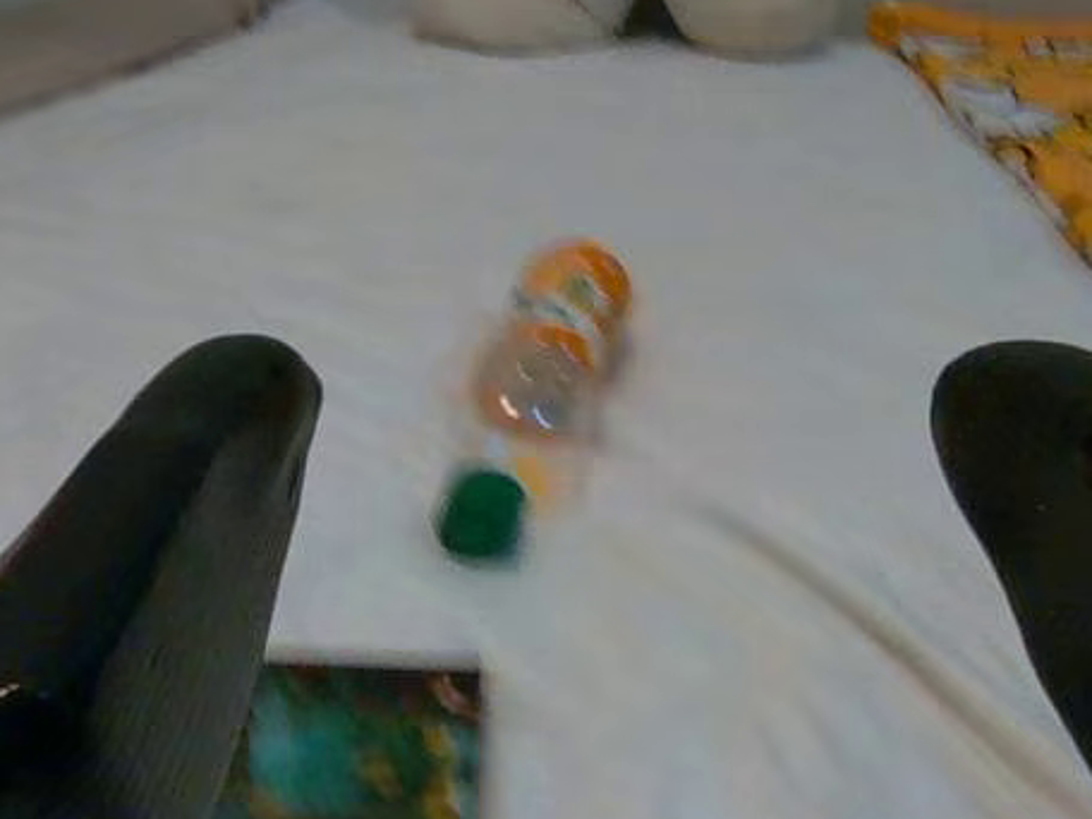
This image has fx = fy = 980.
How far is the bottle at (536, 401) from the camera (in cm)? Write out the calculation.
True span ≈ 5.6 cm
Opposite edges: (468, 383), (596, 417)
Span in the image = √((596 - 468)² + (417 - 383)²) = 132 px
Depth = focal length · true span / span in the image = 980 · 5.6 / 132 = 41.6 cm
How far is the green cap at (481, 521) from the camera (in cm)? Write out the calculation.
True span ≈ 3.1 cm
Opposite edges: (481, 470), (481, 559)
Span in the image = 559 - 470 = 89 px
Depth = focal length · true span / span in the image = 980 · 3.1 / 89 = 34.1 cm
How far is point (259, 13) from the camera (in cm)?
125.6
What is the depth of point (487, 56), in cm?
103.9
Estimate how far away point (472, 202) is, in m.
0.656
